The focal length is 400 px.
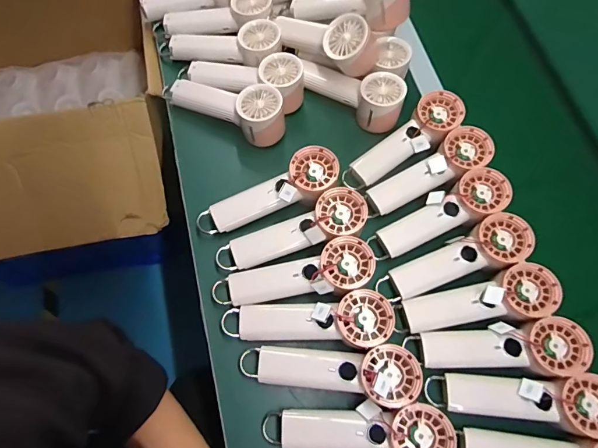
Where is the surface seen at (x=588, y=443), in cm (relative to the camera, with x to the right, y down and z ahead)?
(30.4, 23.2, 44.3)

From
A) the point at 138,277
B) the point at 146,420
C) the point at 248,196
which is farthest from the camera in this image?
the point at 138,277

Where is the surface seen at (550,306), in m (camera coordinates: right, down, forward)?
(0.291, 0.096, 0.485)

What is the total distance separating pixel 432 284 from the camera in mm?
510

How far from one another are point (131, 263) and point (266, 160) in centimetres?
81.5

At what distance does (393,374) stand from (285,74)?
41.4 centimetres

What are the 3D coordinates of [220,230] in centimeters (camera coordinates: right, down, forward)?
(-10.2, 0.8, 51.0)

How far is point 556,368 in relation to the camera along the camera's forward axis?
464 mm

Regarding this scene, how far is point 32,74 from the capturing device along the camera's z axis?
3.270 feet

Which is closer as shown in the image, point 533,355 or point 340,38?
point 533,355

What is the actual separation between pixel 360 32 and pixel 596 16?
671mm

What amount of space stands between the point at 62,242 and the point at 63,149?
16.3 centimetres

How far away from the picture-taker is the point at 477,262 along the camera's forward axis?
514mm

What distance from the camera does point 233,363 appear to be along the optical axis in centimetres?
46.0

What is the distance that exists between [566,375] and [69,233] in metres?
0.724

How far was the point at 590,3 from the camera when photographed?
0.891 meters

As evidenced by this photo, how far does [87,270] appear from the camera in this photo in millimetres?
1144

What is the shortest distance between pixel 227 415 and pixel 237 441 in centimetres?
2.8

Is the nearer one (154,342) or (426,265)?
(426,265)

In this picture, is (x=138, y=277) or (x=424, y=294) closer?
(x=424, y=294)

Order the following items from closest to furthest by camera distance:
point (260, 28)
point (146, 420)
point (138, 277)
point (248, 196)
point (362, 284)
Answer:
point (146, 420) → point (362, 284) → point (248, 196) → point (260, 28) → point (138, 277)

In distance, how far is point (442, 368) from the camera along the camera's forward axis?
46.9 centimetres

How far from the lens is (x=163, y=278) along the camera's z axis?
1.239m
